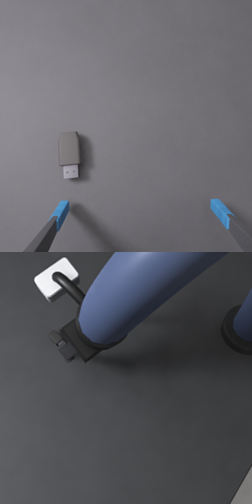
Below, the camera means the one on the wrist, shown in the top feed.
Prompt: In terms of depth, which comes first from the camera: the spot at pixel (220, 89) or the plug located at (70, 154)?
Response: plug located at (70, 154)

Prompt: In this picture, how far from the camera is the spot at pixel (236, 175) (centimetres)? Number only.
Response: 15.7

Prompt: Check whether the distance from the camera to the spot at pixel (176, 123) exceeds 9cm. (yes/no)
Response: Yes

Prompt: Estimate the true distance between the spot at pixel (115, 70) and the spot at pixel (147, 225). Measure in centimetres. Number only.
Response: 13.0

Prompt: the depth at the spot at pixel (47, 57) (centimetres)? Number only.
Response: 16.2

